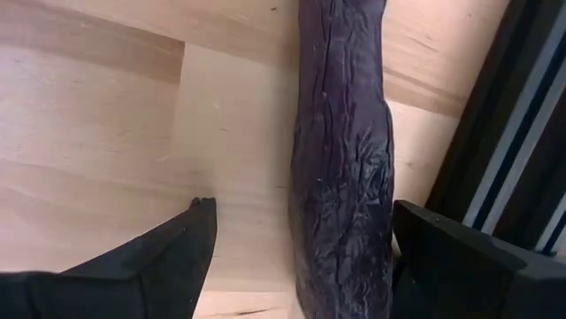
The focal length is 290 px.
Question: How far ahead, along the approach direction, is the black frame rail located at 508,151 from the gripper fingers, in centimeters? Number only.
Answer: 2.1

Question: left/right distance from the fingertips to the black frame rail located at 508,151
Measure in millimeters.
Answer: 88 right

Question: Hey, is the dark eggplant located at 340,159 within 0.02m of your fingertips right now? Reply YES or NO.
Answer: NO.

